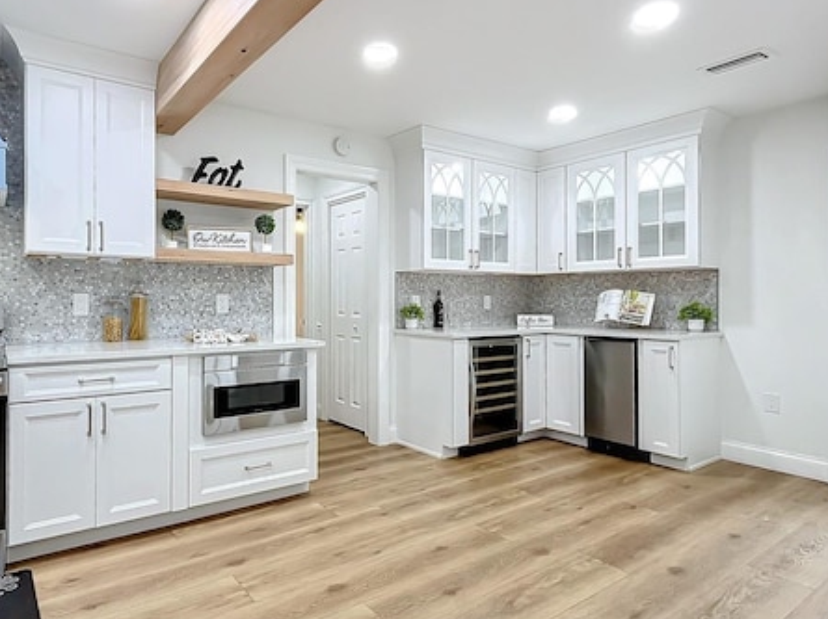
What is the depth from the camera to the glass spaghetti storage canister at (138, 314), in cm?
318.9
